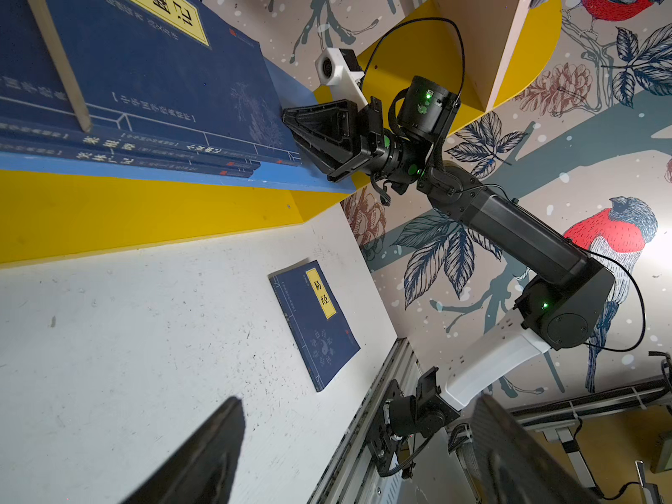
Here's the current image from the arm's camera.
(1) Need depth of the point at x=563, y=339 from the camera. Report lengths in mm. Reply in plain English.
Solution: The point at x=563, y=339 lies at roughly 367 mm from the camera.
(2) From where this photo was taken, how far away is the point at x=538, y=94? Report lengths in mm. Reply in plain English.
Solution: The point at x=538, y=94 sits 641 mm from the camera.
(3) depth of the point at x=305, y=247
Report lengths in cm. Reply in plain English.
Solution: Relative to the camera, the point at x=305, y=247 sits at a depth of 59.3 cm.
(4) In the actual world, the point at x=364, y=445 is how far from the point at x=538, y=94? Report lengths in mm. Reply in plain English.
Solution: As the crow flies, the point at x=364, y=445 to the point at x=538, y=94 is 816 mm.
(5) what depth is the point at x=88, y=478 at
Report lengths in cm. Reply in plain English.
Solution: In camera coordinates, the point at x=88, y=478 has a depth of 22.4 cm.
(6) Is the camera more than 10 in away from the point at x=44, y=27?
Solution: No.
